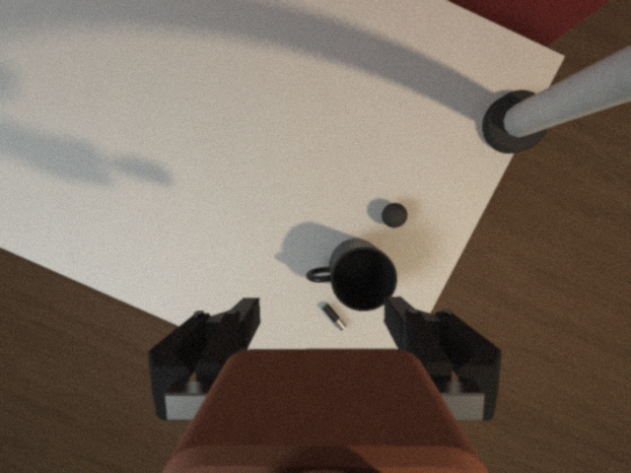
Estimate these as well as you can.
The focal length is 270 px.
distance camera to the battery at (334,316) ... 0.450 meters
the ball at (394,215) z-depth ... 0.404 meters
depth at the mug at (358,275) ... 0.451 meters
